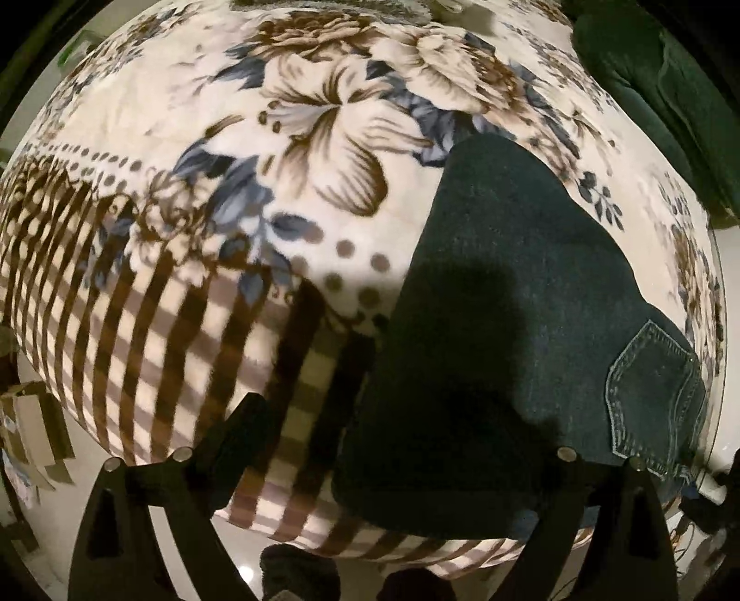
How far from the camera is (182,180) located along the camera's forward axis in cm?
12.5

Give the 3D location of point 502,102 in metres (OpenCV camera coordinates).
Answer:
(0.106, -0.176, 0.175)

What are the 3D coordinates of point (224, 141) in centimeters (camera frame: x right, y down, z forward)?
(-9.4, -10.3, 13.2)

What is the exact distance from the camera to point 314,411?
0.121 meters

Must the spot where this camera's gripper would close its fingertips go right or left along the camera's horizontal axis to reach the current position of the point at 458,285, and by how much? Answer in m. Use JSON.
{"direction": "right", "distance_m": 0.038}

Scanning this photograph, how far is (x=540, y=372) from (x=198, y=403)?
0.561 feet

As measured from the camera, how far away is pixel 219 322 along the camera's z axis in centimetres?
11.9

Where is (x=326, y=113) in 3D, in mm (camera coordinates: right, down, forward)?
(-32, -124, 145)

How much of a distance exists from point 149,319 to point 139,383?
0.116 feet

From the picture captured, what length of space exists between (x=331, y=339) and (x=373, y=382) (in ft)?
0.089

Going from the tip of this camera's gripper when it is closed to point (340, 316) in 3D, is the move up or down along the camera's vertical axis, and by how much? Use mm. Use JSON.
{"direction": "up", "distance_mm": 32}

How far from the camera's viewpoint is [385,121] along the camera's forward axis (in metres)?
0.150

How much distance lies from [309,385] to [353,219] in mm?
82

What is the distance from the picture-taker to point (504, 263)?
5.28 inches

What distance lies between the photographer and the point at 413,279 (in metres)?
0.134

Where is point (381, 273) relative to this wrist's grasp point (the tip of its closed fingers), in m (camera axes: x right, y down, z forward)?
(0.002, -0.052, 0.003)

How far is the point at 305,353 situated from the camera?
12.3cm

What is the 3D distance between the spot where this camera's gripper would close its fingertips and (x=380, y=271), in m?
0.053

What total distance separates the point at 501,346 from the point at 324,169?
0.128m

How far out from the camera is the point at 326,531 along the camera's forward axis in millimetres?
116

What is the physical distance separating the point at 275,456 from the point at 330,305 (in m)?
0.078

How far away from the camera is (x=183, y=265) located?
0.392ft
